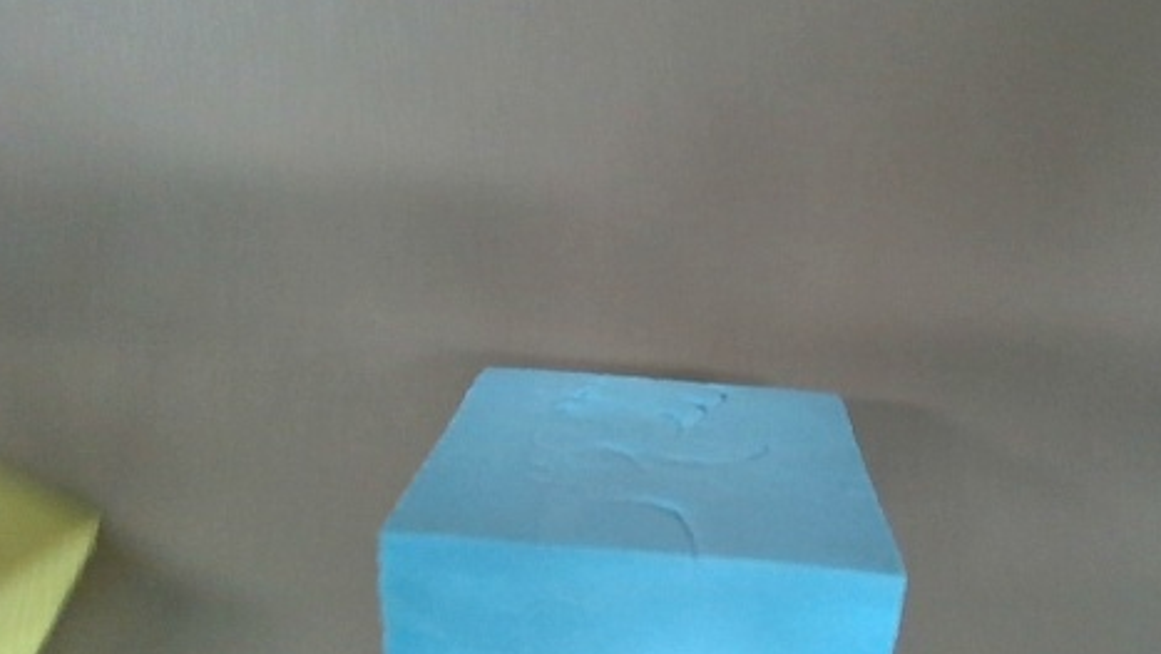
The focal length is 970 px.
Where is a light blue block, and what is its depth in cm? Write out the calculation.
Position in the image: (640, 578)
Endpoints: (386, 645), (893, 645)
Size in pixels = 893 - 386 = 507 px
Real size ≈ 6.1 cm
Depth = focal length · real size / size in pixels = 970 · 6.1 / 507 = 11.7 cm
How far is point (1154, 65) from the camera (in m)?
0.18
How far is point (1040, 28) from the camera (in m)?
0.18
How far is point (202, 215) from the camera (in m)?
0.19
